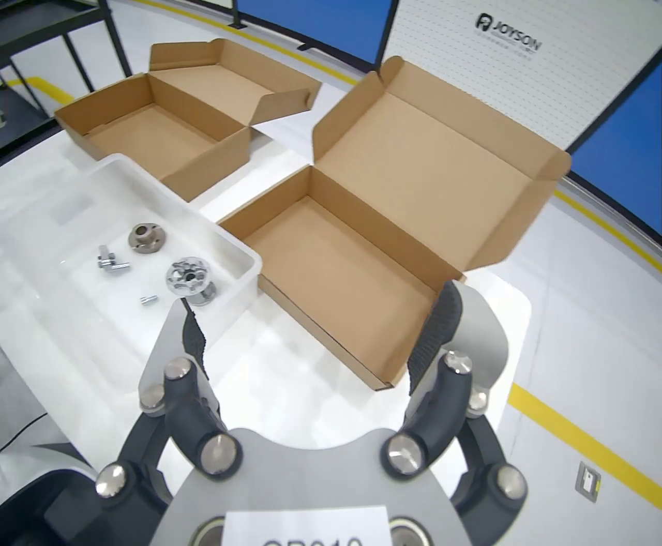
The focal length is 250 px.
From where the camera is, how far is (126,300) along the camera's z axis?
1.091 feet

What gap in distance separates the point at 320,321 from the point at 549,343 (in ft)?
3.80

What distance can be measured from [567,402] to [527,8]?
74.62 inches

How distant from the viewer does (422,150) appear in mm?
417

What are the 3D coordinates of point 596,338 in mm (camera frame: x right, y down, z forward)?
(1210, 334, 1038)

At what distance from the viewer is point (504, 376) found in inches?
14.26

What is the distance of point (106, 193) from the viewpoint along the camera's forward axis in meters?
0.37

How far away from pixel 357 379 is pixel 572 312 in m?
1.33

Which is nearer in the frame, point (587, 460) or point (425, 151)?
point (425, 151)

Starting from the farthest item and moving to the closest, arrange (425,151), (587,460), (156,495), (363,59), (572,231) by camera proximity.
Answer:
(363,59) → (572,231) → (587,460) → (425,151) → (156,495)

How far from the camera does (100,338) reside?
0.994 ft

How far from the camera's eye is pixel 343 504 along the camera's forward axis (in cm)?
4.8

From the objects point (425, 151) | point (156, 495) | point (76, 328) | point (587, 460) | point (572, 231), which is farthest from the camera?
point (572, 231)

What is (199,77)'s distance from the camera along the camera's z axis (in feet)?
1.83

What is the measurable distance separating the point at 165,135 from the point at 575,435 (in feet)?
5.13

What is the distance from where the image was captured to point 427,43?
1.51 meters

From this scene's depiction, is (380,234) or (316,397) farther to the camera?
(380,234)

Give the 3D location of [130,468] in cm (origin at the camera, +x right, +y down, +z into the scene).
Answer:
(-5.3, 5.5, 6.2)

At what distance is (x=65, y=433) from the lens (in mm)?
247

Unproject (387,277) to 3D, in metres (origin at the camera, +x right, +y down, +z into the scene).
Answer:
(0.097, 0.022, 0.411)

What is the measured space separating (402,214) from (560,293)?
1253 millimetres

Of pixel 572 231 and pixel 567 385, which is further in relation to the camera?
pixel 572 231

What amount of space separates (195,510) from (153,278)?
14.99 inches
